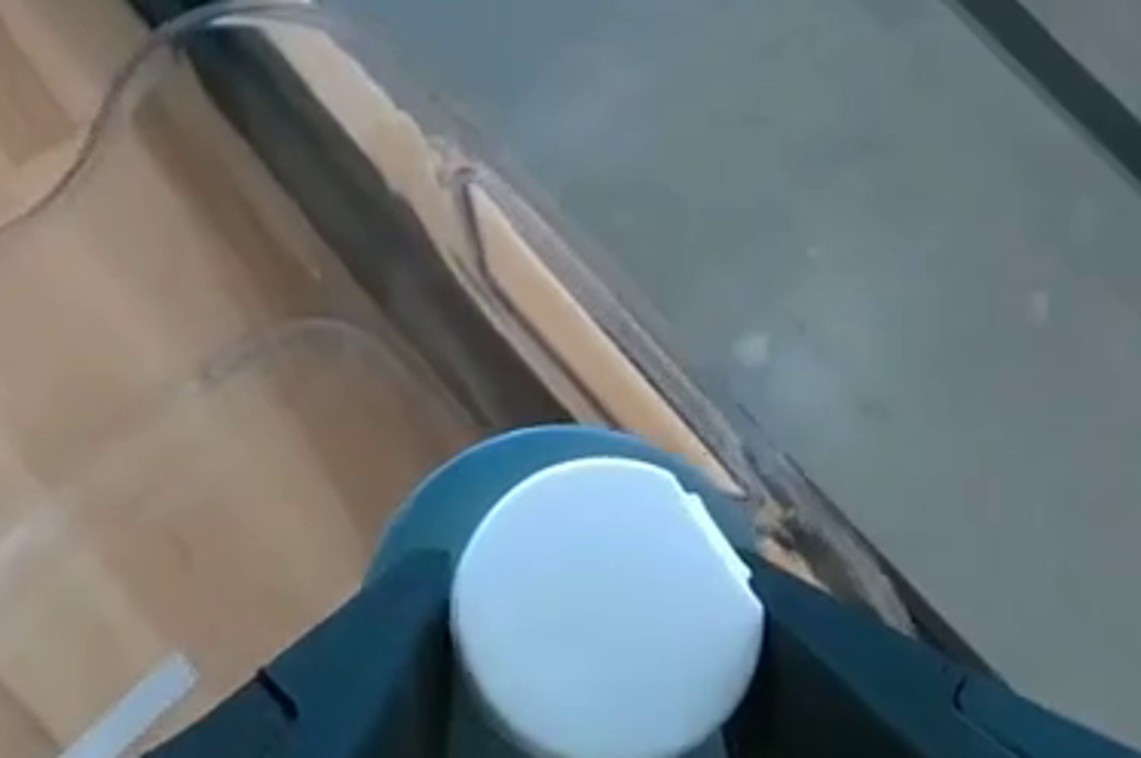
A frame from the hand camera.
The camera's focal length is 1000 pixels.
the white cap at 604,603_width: 26 mm
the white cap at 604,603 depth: 89 mm
